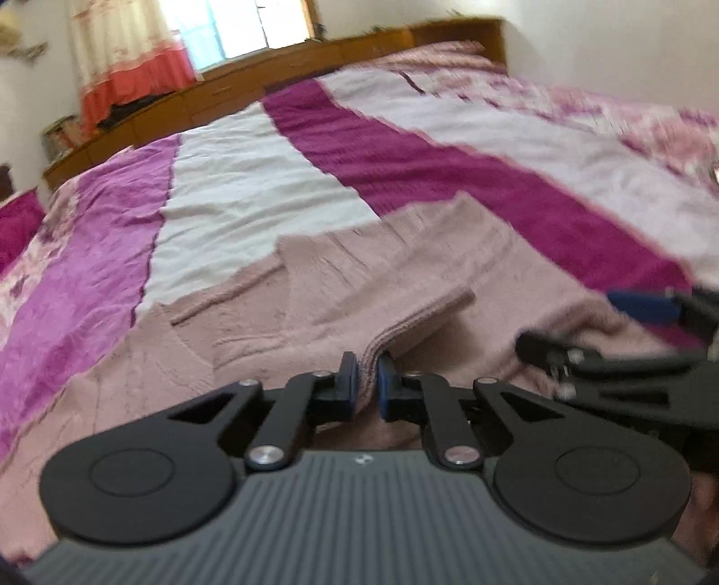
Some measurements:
**Question:** For this photo, is the spot at x=244, y=53 or the spot at x=521, y=299 closer to the camera?
**Answer:** the spot at x=521, y=299

**Question:** For this photo, is the spot at x=130, y=231 or the spot at x=442, y=42 closer to the camera?
**Answer:** the spot at x=130, y=231

**Question:** For this photo, is the spot at x=509, y=233 or the spot at x=255, y=200 closer to the camera?
**Answer:** the spot at x=509, y=233

**Question:** Is distance camera to the spot at x=605, y=196 smaller than 12cm?
**Answer:** no

**Question:** what is distance between the spot at x=509, y=233 and the spot at x=130, y=231
**Answer:** 63.6cm

